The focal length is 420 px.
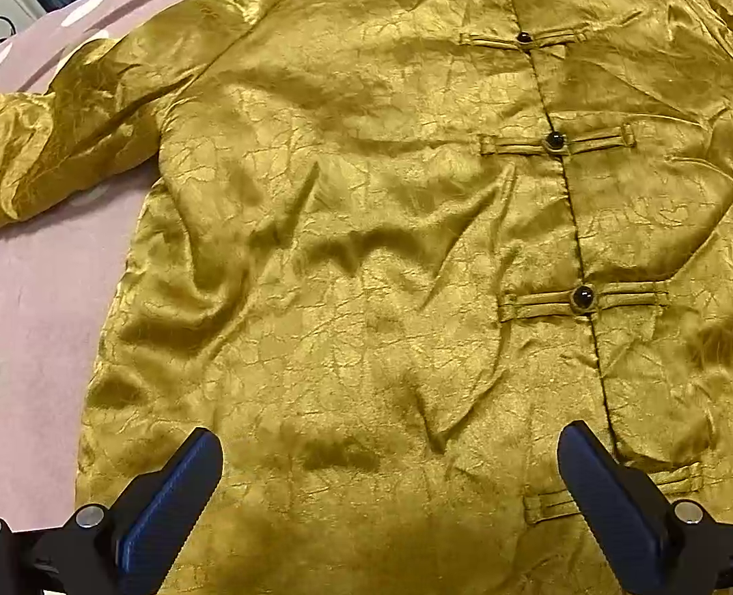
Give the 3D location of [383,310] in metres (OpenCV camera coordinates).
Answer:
(0.010, 0.007, 0.233)

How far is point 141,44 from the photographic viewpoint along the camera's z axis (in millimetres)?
259

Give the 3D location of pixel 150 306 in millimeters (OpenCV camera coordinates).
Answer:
(-135, 5, 236)

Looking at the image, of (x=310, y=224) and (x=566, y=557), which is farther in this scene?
(x=310, y=224)

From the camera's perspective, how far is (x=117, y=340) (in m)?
0.23

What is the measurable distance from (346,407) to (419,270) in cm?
9.0

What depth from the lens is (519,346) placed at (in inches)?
8.74

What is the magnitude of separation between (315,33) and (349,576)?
1.254 ft

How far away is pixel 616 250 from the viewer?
9.09 inches

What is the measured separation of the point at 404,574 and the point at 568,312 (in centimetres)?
17.8

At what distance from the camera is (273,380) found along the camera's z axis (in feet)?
0.71

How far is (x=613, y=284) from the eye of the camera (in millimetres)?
229

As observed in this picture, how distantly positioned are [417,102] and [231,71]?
14.6 centimetres

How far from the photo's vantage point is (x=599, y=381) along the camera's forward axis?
0.22 metres

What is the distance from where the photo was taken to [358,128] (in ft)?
0.91

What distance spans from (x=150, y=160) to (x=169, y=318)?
138 millimetres

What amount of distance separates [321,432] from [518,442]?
0.11 meters

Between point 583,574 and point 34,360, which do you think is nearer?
point 583,574

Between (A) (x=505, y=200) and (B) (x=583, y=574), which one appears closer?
(B) (x=583, y=574)

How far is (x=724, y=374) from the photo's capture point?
19.8cm

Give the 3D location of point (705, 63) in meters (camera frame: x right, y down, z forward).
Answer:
(0.293, -0.212, 0.230)
